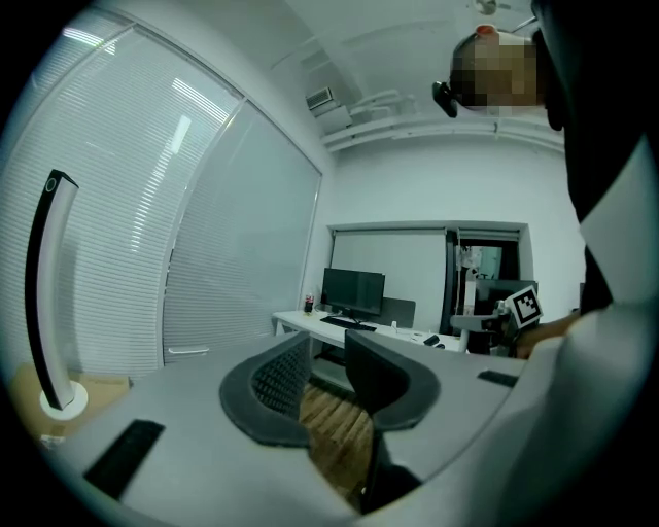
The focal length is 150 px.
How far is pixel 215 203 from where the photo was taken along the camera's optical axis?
0.800 meters

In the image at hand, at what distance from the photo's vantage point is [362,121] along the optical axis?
5.109 feet

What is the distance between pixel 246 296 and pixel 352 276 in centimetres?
89.6

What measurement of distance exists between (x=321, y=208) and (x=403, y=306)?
4.348 ft

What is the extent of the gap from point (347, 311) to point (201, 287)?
118.8 cm

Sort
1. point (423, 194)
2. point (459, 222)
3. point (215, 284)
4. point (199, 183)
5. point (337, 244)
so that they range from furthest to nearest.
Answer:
point (337, 244) > point (423, 194) > point (459, 222) > point (215, 284) > point (199, 183)

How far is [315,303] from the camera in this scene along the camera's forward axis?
5.669 feet

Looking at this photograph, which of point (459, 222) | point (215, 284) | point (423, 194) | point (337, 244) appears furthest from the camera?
point (337, 244)

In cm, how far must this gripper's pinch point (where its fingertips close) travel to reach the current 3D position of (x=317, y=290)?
167.5

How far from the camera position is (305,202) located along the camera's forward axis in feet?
4.972

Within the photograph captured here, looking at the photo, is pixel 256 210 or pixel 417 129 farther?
pixel 417 129

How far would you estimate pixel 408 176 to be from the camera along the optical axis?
1450 mm

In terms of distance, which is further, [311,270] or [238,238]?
[311,270]

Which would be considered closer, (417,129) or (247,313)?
(247,313)

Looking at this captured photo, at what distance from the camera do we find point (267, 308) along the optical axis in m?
1.203

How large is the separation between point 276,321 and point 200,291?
2.320 feet

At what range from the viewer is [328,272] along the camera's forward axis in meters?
1.525

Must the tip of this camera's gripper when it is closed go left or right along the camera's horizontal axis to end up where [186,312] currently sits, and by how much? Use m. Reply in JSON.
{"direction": "left", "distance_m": 0.809}

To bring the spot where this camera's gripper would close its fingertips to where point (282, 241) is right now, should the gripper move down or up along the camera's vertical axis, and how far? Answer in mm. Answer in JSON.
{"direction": "up", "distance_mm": 216}

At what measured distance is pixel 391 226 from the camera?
1.559m

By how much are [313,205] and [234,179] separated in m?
0.891

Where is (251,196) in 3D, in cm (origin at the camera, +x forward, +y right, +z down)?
(101.1, -54.0, -46.4)

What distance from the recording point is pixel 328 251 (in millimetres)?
1906

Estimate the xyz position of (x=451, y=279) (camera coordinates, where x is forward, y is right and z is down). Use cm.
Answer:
(126.1, 121.0, 18.8)

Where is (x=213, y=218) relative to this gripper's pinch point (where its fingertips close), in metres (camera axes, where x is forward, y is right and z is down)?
(0.693, -0.692, -0.305)

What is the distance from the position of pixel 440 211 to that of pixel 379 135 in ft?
3.493

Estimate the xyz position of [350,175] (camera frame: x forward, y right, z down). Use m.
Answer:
(1.818, 0.304, -1.079)
